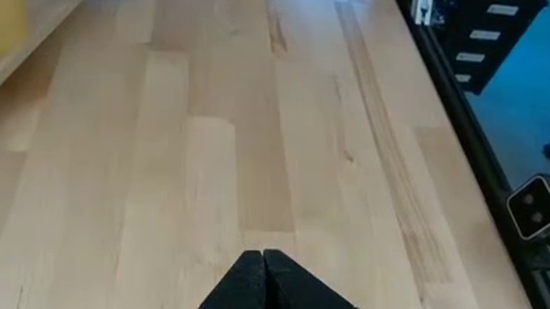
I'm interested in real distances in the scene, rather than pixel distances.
what is distance between the spot at pixel <424, 181> and the spot at pixel <365, 210>
=> ~77 millimetres
Could you estimate how much farther the spot at pixel <312, 38> is from the camera than the spot at pixel <23, 67>?
=> ~128 millimetres
Please identify which of the spot at pixel <438, 94> and the spot at pixel <424, 181> is nearest the camera.
=> the spot at pixel <424, 181>
Which is more close to camera, the spot at pixel <151, 281> or the spot at pixel <365, 210>?
=> the spot at pixel <151, 281>
The spot at pixel <364, 160>: less than 900 millimetres from camera? (Y/N)
=> Y
